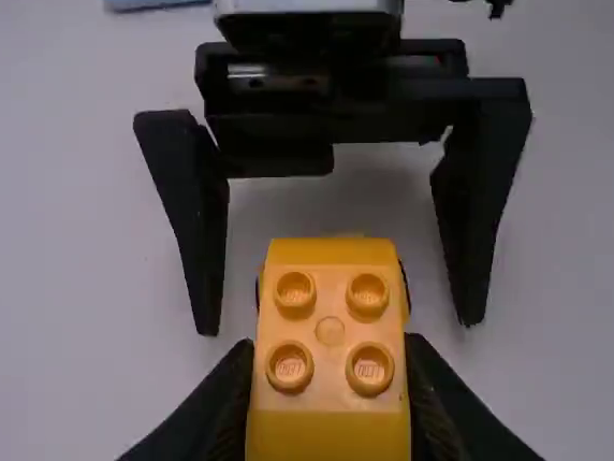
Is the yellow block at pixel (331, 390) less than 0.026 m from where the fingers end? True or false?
true
